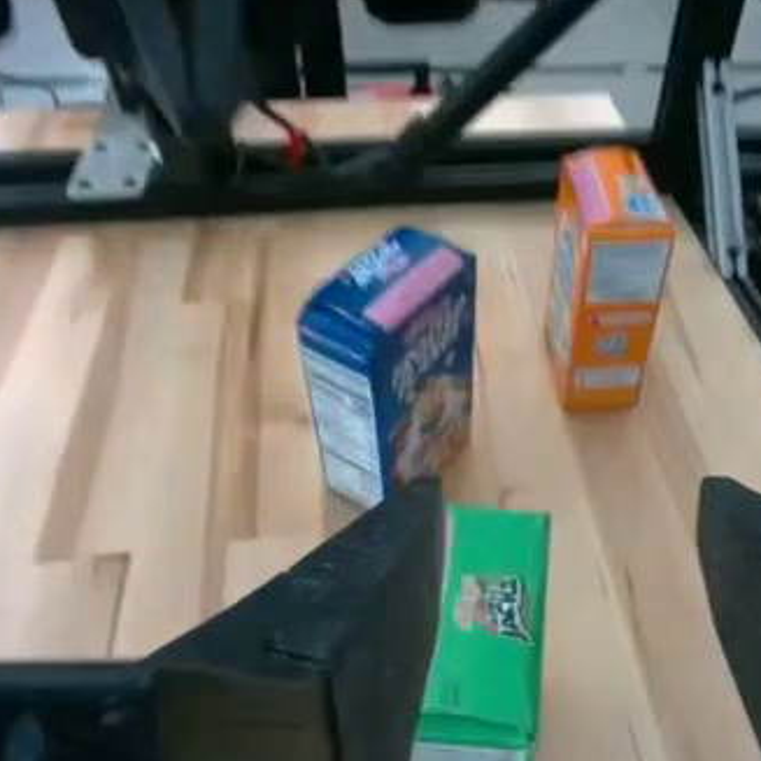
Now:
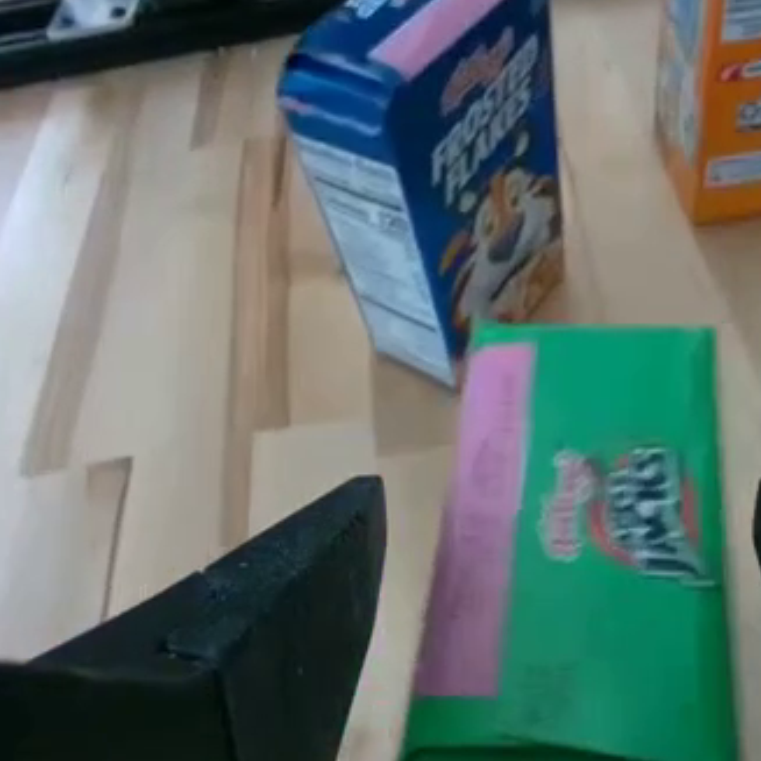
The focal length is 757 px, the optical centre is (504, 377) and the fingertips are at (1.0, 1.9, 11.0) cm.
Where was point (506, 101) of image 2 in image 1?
[442, 334]
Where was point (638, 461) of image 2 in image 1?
[503, 583]
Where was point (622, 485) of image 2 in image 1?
[494, 594]
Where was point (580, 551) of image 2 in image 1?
[471, 625]
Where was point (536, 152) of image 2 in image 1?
[459, 363]
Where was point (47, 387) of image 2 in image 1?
[56, 493]
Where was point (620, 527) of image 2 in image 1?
[491, 614]
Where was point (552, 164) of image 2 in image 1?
[468, 367]
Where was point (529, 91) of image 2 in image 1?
[458, 327]
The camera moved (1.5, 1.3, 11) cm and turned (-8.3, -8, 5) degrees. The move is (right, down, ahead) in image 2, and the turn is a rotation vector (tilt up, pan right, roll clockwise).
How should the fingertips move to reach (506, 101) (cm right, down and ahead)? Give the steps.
Match in image 1: (442, 334)
Lens distortion: small
Corrected for the turn = (442, 334) rotated by (8.3, 8, -5) degrees = (539, 224)
Parallax in y = 224 − 101 = 123 px
Pixels from centre = 224 − 377 = -153 px
Depth = (focal length × move down − pixels from centre × move ahead) / parallax = (757 × 1.3 − (-153) × 11) / 123 = (984.1 − (-1683)) / 123 = 2667.1 / 123 = 21.7 cm
Right of the camera = (x − centre x) × depth / focal length = (506 − 504) × 21.7 / 757 = 0.1 cm
Down from the camera = (y − centre y) × depth / focal length = (101 − 377) × 21.7 / 757 = -7.9 cm
Offset = (right, down, depth) − fingertips = (0.1, -7.9, 21.7) − (1.0, 1.9, 11.0) = (-0.9, -9.8, 10.7) cm
Between the fingers? no
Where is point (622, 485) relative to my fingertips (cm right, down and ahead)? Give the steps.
Match in image 1: (494, 594)
Lens distortion: small, but the parallax is too slight for a reliable depth
Depth ≈ 10.5 cm
Right of the camera = (x − centre x) × depth / focal length = (622 − 504) × 10.5 / 757 = 1.6 cm
Down from the camera = (y − centre y) × depth / focal length = (485 − 377) × 10.5 / 757 = 1.5 cm
Offset = (right, down, depth) − fingertips = (1.6, 1.5, 10.5) − (1.0, 1.9, 11.0) = (0.6, -0.4, -0.5) cm
Between the fingers? yes
